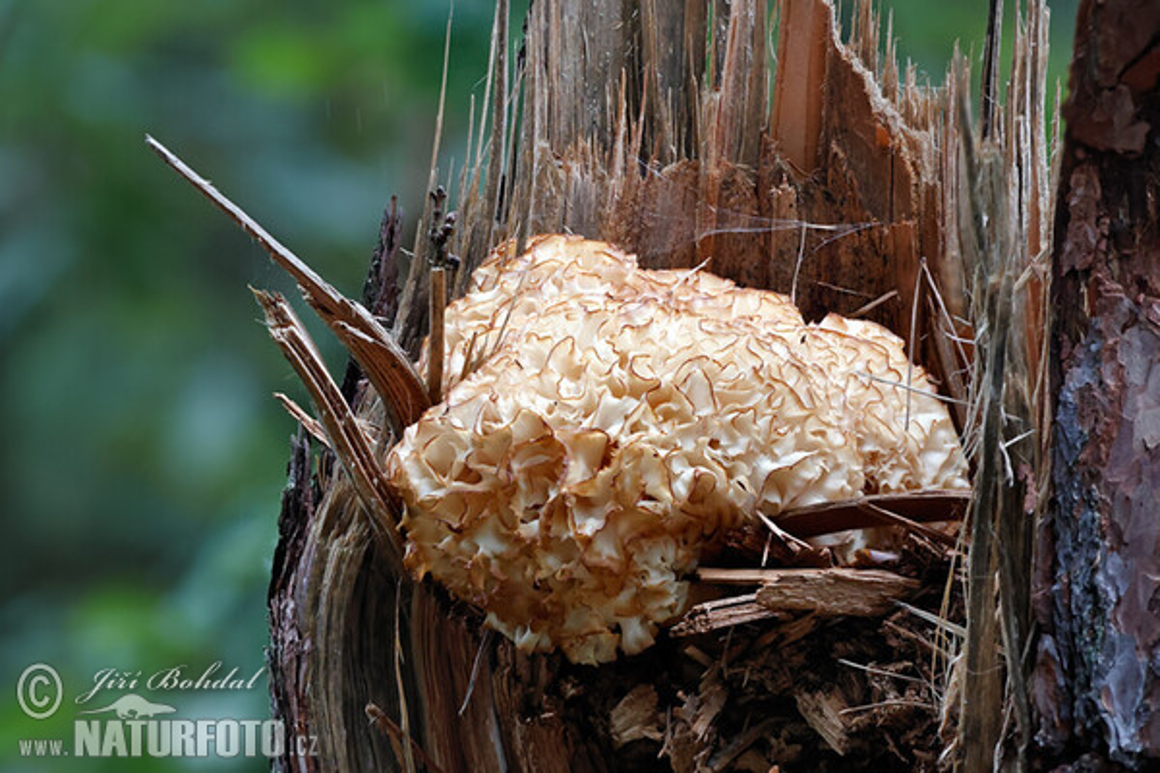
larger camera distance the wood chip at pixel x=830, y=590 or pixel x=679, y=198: pixel x=679, y=198
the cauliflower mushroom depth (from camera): 73.6 cm
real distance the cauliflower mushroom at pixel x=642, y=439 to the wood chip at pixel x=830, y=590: 9.7 cm
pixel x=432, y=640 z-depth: 79.9 cm
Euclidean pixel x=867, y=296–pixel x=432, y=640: 27.3 cm
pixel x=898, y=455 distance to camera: 78.2 cm
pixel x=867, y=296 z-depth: 88.7 cm
